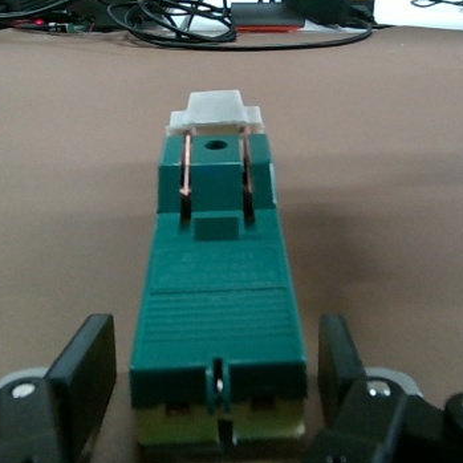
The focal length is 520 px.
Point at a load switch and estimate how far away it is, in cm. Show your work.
Location: (218, 280)
Edge pixels: (146, 274), (289, 269)
Size in pixels = sqrt((289 - 146)^2 + (274 - 269)^2) = 143 px
Physical size ≈ 4.3 cm
Depth = focal length * physical size / size in pixels = 520 * 4.3 / 143 = 15.6 cm
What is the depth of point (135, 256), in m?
0.21
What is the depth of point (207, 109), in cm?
21.6
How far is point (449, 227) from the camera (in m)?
0.23
